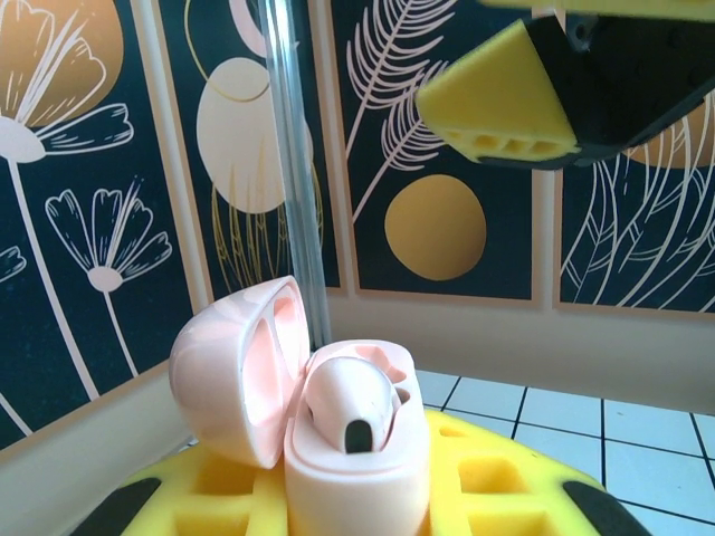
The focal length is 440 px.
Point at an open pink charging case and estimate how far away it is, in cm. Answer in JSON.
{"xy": [358, 481], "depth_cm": 5.5}
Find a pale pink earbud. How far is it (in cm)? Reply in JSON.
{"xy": [350, 400], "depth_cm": 6.2}
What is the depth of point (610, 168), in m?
0.602
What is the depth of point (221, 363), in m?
0.061
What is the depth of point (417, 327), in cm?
81.0
